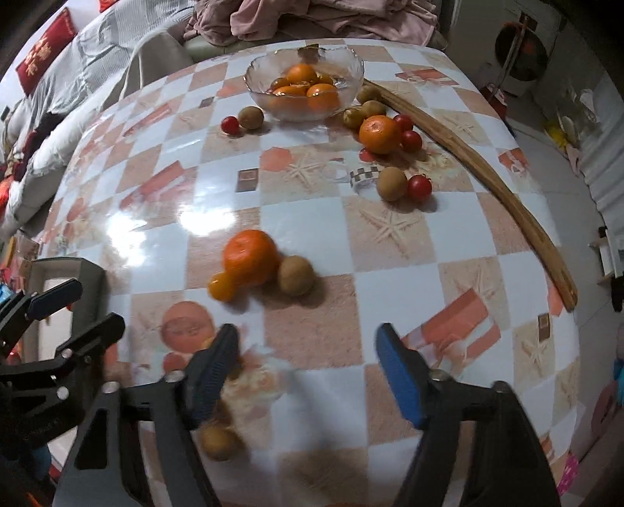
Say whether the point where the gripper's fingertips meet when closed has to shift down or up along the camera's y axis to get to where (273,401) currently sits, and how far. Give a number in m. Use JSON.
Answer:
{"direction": "down", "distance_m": 0.056}

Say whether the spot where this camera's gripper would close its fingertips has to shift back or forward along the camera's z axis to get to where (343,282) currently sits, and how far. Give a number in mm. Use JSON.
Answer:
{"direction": "forward", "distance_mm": 36}

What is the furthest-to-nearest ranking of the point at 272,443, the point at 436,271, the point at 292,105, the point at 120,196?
1. the point at 120,196
2. the point at 292,105
3. the point at 436,271
4. the point at 272,443

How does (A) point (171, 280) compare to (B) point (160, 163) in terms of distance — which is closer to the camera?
(A) point (171, 280)

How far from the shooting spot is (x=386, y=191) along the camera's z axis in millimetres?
167

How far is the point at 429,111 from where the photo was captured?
210 millimetres

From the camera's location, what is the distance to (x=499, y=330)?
14.0 cm

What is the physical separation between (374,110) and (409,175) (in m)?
0.073

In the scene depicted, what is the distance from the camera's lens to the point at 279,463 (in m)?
0.130

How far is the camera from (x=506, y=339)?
137 mm

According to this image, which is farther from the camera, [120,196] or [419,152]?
[120,196]

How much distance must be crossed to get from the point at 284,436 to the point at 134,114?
0.506 metres

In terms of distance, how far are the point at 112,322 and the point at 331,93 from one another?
23.9 centimetres

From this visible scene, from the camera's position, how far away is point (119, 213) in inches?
8.20

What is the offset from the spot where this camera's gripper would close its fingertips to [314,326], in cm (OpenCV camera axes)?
(0.5, 0.4, 2.9)

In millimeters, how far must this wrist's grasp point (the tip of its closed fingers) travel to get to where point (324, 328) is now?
30

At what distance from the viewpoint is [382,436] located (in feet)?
0.427

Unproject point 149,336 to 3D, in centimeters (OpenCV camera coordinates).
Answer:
(-13.3, 5.9, 16.6)

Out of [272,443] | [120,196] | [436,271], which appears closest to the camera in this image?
[272,443]

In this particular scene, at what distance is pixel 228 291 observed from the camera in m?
0.158

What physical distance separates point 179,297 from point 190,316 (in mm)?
19

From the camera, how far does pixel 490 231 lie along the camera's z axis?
0.164 metres

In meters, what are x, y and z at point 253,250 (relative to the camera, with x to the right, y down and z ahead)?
(-0.032, -0.009, 0.145)

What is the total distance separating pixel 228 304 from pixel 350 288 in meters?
0.089

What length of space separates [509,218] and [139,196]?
38.3 cm

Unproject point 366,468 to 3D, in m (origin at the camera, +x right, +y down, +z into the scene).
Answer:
(0.043, 0.146, 0.123)

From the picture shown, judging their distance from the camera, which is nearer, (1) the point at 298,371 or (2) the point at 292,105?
(1) the point at 298,371
